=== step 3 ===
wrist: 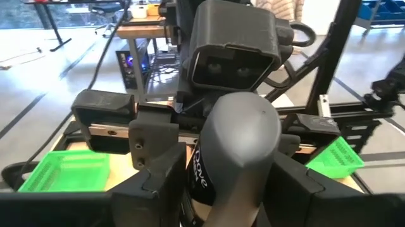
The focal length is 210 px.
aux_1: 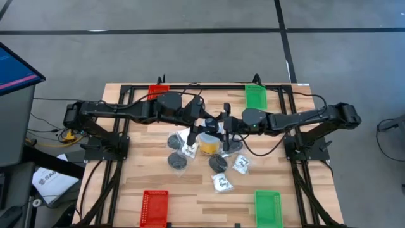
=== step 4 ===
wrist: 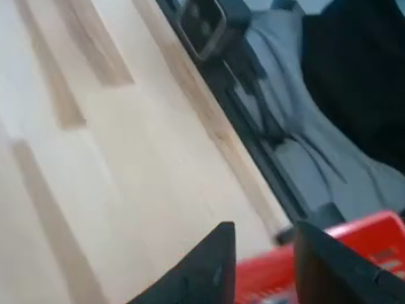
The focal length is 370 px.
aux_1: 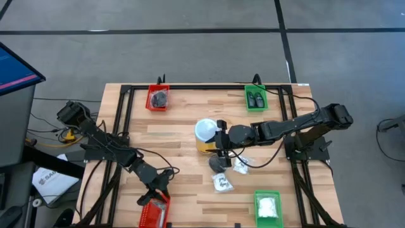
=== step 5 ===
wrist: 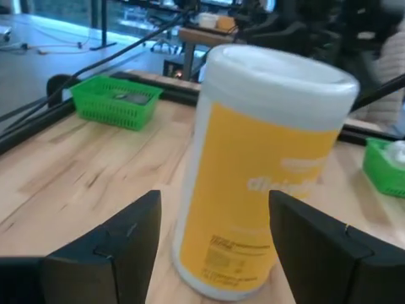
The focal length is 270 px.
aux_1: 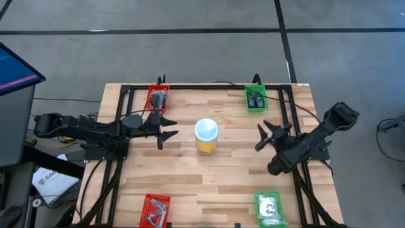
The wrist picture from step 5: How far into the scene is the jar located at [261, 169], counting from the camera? 178mm
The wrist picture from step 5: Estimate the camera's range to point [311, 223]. 76mm
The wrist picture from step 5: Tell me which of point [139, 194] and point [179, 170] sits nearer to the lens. point [139, 194]
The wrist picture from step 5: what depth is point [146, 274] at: 82mm
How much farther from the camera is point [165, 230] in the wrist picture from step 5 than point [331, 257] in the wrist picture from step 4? 246mm
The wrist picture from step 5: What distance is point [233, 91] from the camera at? 162mm
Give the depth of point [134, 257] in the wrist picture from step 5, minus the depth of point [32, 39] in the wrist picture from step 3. -3946mm
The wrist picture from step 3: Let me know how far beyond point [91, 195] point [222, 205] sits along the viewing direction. 47mm
